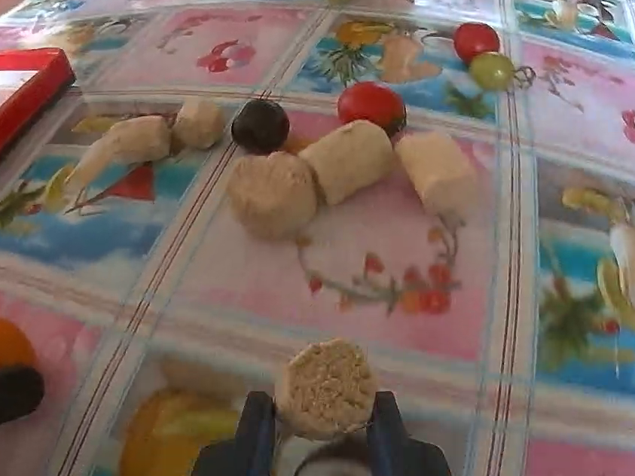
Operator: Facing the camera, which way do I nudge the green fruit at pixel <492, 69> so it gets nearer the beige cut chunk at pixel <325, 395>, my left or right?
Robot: right
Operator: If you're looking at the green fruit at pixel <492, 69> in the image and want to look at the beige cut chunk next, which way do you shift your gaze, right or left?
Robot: left
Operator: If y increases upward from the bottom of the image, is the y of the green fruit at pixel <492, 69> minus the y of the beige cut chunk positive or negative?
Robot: positive
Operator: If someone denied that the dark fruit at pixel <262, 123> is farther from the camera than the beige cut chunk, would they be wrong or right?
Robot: wrong
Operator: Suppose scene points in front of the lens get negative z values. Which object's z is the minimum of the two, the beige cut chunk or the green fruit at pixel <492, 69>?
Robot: the green fruit
